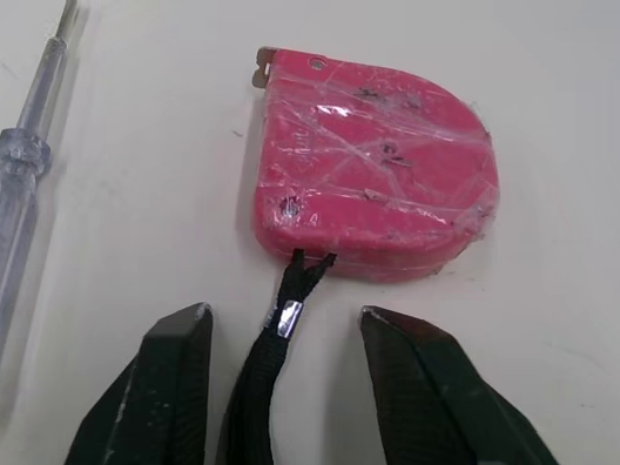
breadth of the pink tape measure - 0.06 m
